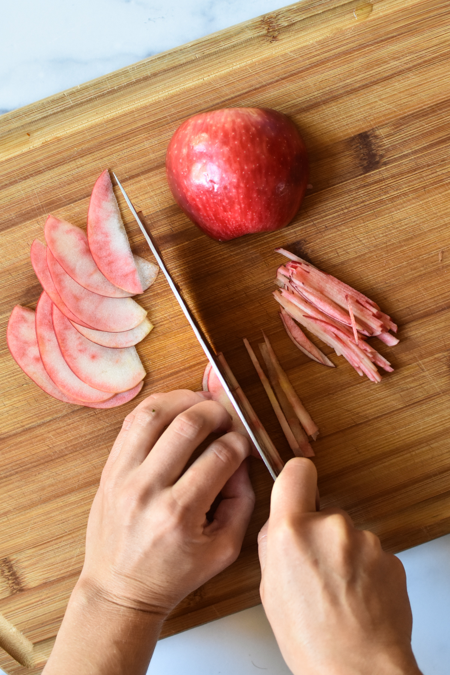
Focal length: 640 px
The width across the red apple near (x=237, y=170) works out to 0.076 m.
